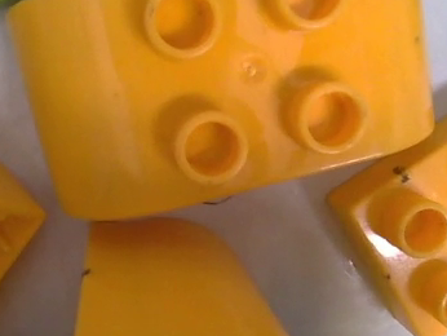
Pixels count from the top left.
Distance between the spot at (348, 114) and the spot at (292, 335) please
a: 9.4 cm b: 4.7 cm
b
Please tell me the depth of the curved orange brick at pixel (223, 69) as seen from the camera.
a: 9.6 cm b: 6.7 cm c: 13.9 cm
b
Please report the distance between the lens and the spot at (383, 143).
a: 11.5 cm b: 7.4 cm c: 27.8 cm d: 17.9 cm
b
